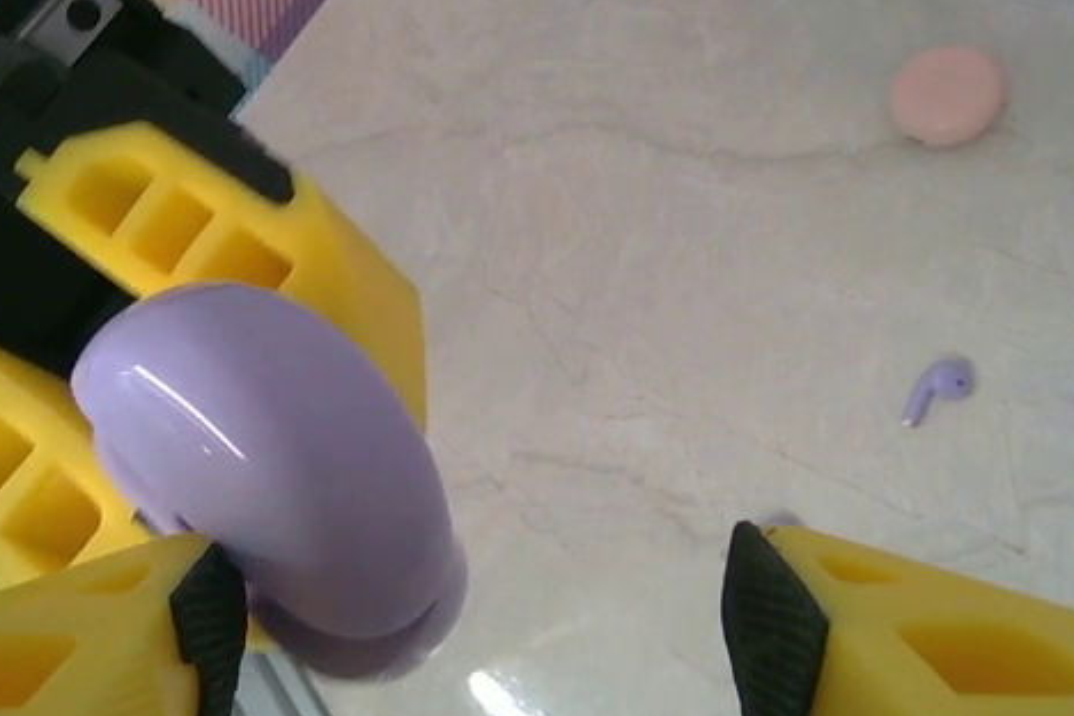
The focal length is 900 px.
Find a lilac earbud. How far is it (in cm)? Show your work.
Pixel: (946, 379)
Opposite edges: (908, 404), (971, 367)
Span in the image = √((971 - 908)² + (404 - 367)²) = 73 px
Real span ≈ 3.0 cm
Distance from the camera = focal length × real span / span in the image = 900 × 3.0 / 73 = 37.0 cm
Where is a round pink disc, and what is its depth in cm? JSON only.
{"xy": [946, 95], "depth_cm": 41.4}
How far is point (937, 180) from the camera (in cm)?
41.8
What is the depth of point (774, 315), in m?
0.434
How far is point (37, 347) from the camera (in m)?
0.149
